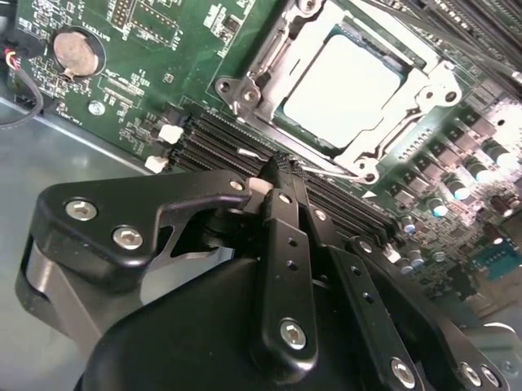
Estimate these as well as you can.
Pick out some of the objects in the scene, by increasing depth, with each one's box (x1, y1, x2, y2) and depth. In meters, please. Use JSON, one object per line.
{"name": "green motherboard", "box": [17, 0, 522, 296], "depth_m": 0.151}
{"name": "silver cylindrical capacitor", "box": [486, 143, 518, 167], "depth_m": 0.164}
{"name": "silver cylindrical capacitor", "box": [466, 161, 493, 183], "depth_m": 0.169}
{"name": "black memory slot", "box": [173, 114, 396, 244], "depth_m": 0.173}
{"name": "silver cylindrical capacitor", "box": [446, 179, 471, 200], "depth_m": 0.177}
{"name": "silver cylindrical capacitor", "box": [427, 198, 449, 217], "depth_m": 0.183}
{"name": "silver cylindrical capacitor", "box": [507, 195, 520, 209], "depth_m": 0.184}
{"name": "silver cylindrical capacitor", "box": [400, 216, 416, 235], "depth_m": 0.192}
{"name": "silver cylindrical capacitor", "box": [409, 249, 425, 268], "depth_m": 0.209}
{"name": "silver cylindrical capacitor", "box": [395, 258, 414, 275], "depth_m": 0.214}
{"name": "silver cylindrical capacitor", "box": [432, 252, 446, 263], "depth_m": 0.214}

